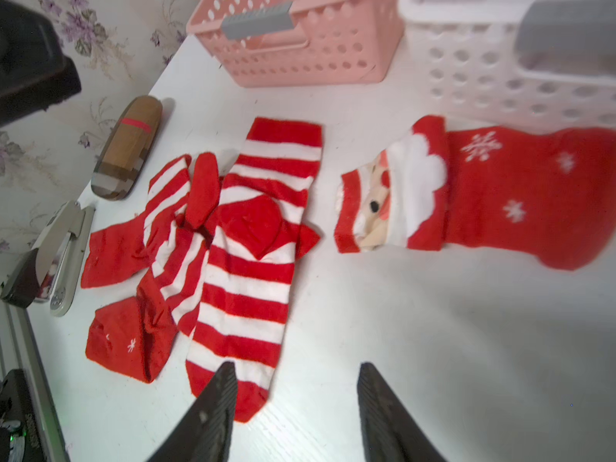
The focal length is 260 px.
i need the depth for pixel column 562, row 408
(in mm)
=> 133 mm, roughly.
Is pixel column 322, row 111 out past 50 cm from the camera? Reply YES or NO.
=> NO.
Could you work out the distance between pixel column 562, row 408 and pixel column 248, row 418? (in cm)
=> My estimate is 17.9 cm.
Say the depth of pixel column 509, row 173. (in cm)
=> 16.4 cm from the camera.
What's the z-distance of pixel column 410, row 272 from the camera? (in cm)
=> I'd estimate 17.9 cm.
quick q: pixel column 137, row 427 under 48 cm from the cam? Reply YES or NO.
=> YES.
